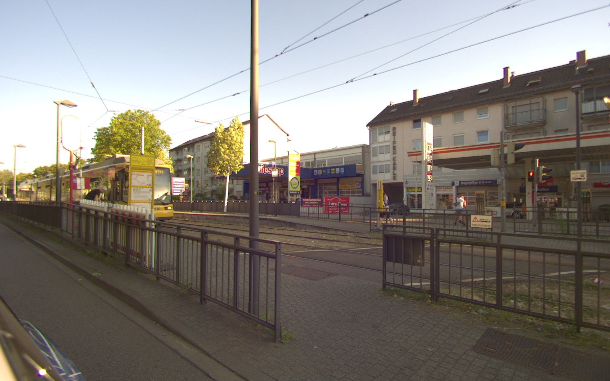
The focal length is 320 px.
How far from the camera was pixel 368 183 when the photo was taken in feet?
145

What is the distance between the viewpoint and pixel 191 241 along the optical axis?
10.5 m

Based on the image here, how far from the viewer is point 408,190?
40.4 m

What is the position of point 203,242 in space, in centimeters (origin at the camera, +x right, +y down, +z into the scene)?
(-304, 163, 998)

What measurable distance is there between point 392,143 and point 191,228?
1266 inches

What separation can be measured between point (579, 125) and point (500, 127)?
6.29 meters

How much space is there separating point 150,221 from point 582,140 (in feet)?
74.8

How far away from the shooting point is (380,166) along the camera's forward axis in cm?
4292

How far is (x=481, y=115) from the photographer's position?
34.6m

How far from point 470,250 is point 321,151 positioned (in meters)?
40.8

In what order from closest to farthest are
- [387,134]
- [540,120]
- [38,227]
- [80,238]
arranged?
[80,238]
[38,227]
[540,120]
[387,134]

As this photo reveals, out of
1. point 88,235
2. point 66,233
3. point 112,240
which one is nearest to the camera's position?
point 112,240

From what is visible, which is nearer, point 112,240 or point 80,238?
point 112,240

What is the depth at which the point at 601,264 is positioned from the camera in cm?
662

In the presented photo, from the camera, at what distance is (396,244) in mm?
9611

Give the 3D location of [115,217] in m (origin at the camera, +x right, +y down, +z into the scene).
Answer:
(-3.85, 0.57, 6.61)

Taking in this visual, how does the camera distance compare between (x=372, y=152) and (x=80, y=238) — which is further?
(x=372, y=152)

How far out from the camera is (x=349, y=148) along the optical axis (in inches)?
1777

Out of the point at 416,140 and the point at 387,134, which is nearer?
the point at 416,140

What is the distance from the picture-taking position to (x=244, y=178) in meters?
49.8

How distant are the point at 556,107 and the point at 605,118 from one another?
3.74m

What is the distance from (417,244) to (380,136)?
3508 centimetres

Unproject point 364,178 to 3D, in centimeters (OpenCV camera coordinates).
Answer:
(881, -141, 4345)
